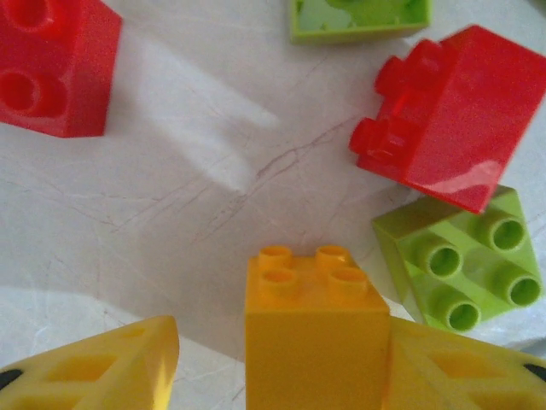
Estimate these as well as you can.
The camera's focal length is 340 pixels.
[request] Is the red lego at (x=452, y=115) left or right of the robot hand?
1: left 2: right
[reply] 2
[request] Before grasping the green lego at (x=465, y=260), what lateral and vertical alignment move is needed?
1: 2 in to the right, 1 in down 2: 2 in to the left, 1 in down 3: 2 in to the right, 1 in up 4: 2 in to the left, 1 in up
[reply] 3
[request] whats the distance to the yellow lego at (x=316, y=334) from the gripper fingers
(in inches)
[reply] 1 in
